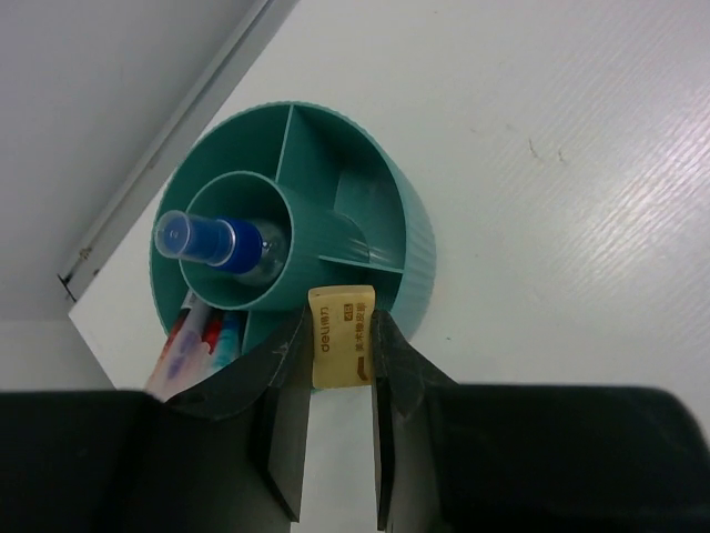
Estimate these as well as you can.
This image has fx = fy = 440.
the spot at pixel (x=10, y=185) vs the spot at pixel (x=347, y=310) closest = spot at pixel (x=347, y=310)
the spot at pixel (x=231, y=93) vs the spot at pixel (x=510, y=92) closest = spot at pixel (x=510, y=92)
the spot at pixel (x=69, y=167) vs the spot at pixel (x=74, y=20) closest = spot at pixel (x=74, y=20)
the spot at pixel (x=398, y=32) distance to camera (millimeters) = 299
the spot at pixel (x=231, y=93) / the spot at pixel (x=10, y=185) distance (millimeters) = 200
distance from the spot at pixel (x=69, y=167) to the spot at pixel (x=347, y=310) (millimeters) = 362
